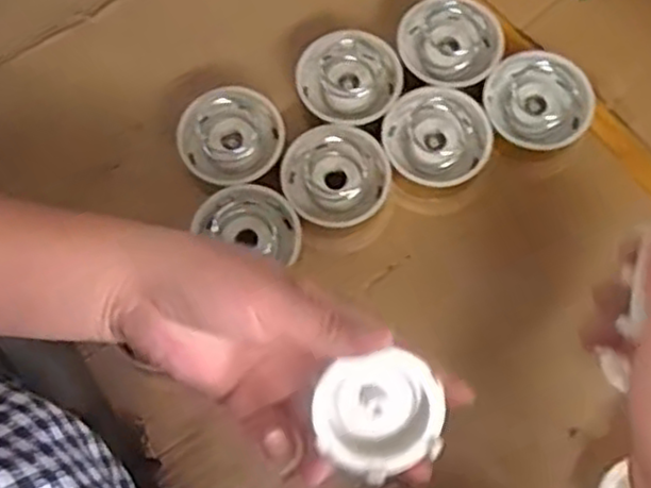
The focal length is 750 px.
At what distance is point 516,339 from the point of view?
0.466 metres

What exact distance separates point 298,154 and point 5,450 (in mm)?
269

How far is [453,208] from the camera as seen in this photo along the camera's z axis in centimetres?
49.5

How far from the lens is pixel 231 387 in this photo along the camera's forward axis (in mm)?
362

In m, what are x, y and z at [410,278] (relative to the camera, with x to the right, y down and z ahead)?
(0.054, 0.022, 0.481)

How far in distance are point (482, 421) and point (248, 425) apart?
159 millimetres

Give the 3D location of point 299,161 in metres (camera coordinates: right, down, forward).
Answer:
(-0.017, -0.053, 0.481)

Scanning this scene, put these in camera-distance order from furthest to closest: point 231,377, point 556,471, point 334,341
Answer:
point 556,471 > point 231,377 > point 334,341

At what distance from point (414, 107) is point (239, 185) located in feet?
0.402

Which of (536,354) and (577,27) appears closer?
(536,354)

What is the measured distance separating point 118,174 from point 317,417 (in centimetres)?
26.1

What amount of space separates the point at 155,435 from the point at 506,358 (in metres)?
0.219

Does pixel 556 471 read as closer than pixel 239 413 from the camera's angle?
No

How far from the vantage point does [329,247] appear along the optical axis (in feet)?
1.580

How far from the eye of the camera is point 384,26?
54.2 cm

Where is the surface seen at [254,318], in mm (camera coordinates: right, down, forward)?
(-31, 33, 328)

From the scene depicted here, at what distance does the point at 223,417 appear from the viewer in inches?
17.83

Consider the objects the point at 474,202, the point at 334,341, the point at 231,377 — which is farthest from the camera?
the point at 474,202

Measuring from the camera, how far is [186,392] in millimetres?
457

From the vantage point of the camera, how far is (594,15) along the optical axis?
0.528m

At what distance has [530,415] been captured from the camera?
1.495 feet

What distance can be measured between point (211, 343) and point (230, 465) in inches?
5.10

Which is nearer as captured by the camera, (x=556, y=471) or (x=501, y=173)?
(x=556, y=471)
